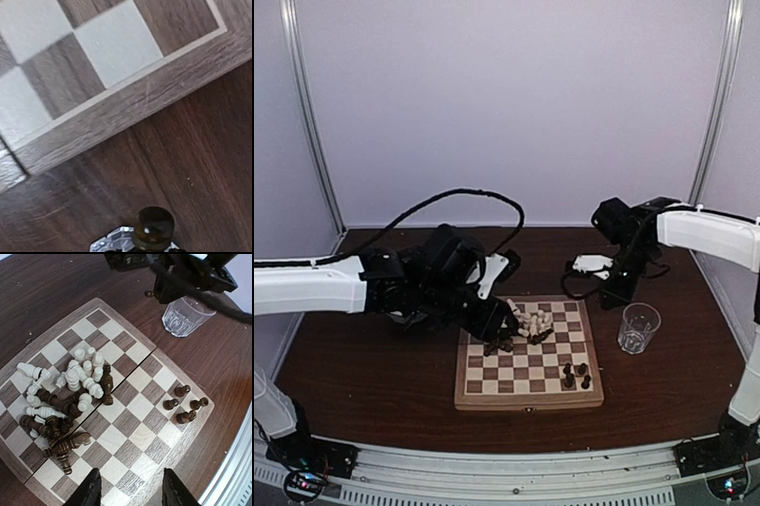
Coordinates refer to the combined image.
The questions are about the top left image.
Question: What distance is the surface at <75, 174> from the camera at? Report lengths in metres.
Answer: around 0.175 m

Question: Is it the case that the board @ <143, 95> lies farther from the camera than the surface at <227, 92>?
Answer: no

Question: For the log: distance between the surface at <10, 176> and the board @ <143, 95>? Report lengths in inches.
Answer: around 3.2 in

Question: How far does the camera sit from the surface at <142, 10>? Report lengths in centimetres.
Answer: around 12.3 cm

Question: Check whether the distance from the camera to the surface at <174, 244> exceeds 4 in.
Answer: yes

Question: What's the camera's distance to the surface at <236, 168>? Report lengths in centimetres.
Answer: around 17.9 cm

